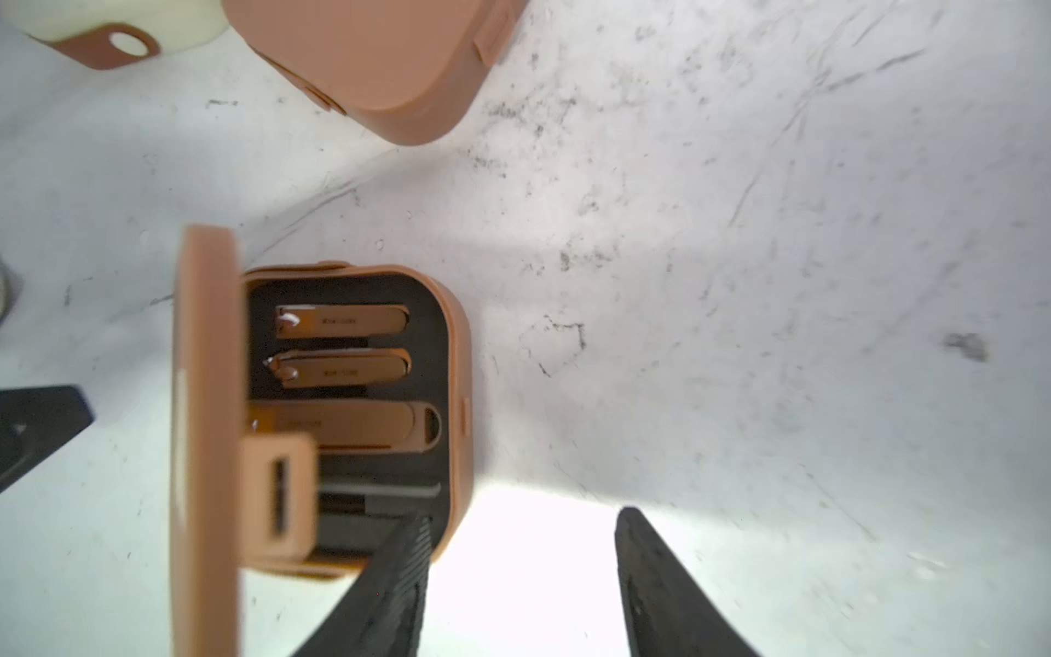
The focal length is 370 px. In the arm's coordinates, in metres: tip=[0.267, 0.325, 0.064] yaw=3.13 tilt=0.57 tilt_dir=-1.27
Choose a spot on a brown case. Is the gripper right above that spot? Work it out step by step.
Brown case: pixel (392, 62)
Where the gripper would land: (545, 472)
Offset right in the picture: about -0.050 m
Offset up in the picture: about 0.137 m
Picture right, in the arm's axes = (cos(yaw), sin(yaw)) = (cos(3.13), sin(3.13)) = (-1.000, 0.012)
Picture up, in the arm's axes = (-sin(yaw), cos(yaw)) = (-0.012, -1.000)
Move = offset right * picture right + offset up * picture up = -0.050 * (-1.000, 0.012) + 0.137 * (-0.012, -1.000) = (0.048, -0.138) m
Target = tip + move = (0.267, 0.325) + (0.048, -0.138) = (0.315, 0.187) m
Length of the move = sqrt(0.048^2 + (-0.138)^2) = 0.146 m
Lined up (within 0.02 m)? 0.146 >= 0.02, so no
